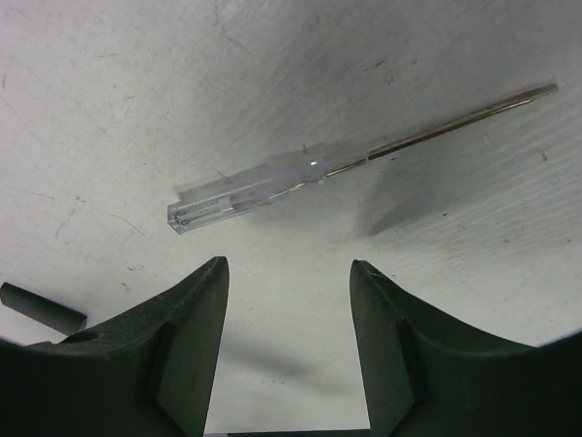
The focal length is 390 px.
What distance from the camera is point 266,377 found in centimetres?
31.6

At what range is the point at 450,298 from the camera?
175mm

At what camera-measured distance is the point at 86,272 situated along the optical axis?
23.8 cm

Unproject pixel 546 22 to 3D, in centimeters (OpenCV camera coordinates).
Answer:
(5.8, -4.5, 8.6)

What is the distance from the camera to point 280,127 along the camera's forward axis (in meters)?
0.124

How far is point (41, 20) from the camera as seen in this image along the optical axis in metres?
0.113

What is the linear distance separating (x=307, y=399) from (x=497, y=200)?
0.889 ft

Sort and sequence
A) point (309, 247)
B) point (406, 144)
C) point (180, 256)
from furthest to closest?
1. point (180, 256)
2. point (309, 247)
3. point (406, 144)

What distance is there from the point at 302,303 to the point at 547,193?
0.128 m

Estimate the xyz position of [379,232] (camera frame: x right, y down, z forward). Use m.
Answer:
(0.035, 0.005, 0.152)

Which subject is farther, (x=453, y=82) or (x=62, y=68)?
(x=62, y=68)

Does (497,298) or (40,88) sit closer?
(40,88)

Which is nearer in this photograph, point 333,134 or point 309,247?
point 333,134

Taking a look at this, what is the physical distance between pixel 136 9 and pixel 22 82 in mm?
60

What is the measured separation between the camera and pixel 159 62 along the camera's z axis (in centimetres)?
11.5

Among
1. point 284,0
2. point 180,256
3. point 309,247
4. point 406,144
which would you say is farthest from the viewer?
point 180,256

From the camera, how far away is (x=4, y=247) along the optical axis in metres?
0.236

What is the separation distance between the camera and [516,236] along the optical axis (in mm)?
138

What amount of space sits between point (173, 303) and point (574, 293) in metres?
0.156

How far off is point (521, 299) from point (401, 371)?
115 mm

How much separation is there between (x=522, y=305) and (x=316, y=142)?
0.121 m

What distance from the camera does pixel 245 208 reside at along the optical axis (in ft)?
0.519

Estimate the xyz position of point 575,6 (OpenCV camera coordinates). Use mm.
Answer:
(62, -46, 82)
